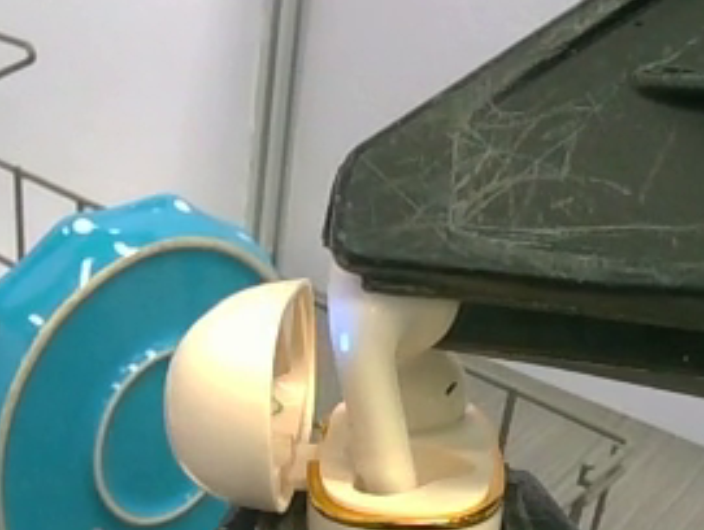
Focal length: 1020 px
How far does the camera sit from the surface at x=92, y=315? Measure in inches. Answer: 15.5 in.
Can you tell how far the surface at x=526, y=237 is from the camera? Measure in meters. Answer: The depth is 0.098 m.
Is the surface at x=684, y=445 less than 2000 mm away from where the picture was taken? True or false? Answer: true
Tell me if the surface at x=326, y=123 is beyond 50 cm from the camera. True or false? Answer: true
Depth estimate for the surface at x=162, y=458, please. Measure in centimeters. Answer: 43.7 cm or so.
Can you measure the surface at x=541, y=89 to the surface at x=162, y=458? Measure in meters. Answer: I get 0.363 m.
